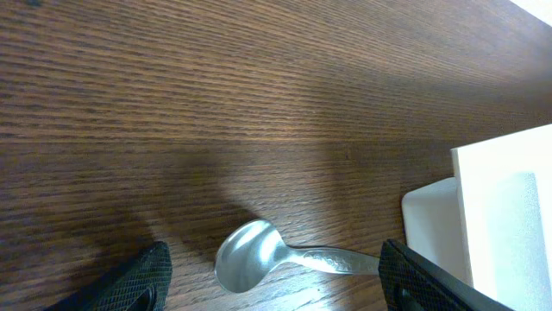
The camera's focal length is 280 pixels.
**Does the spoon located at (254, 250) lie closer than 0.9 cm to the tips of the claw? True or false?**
False

